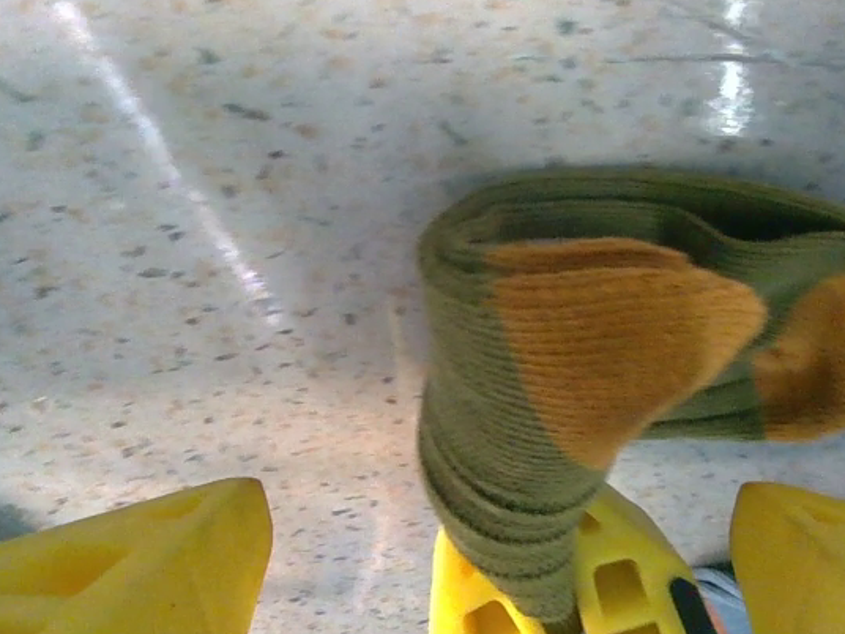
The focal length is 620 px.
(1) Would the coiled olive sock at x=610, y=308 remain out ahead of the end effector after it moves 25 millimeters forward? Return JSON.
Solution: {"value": false}
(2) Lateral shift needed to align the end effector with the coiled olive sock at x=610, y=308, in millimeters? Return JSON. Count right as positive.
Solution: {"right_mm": 16}
